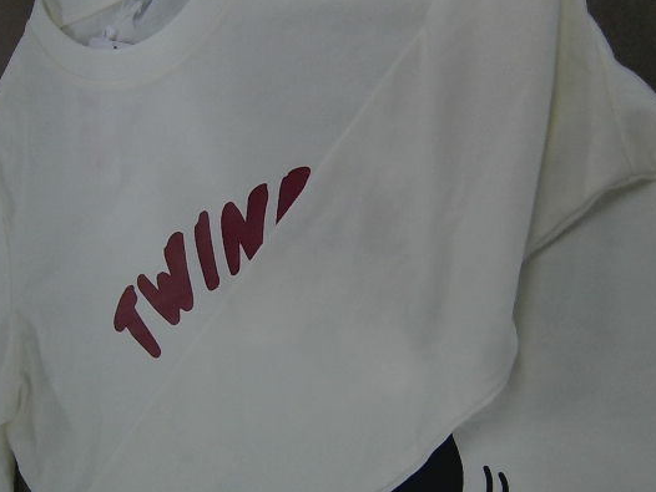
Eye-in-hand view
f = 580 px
Any red lettering in view? (Y/N) -> Y
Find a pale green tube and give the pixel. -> I don't see a pale green tube.
how far away is pixel (183, 153) from the camera in this shot -> 34.8 cm
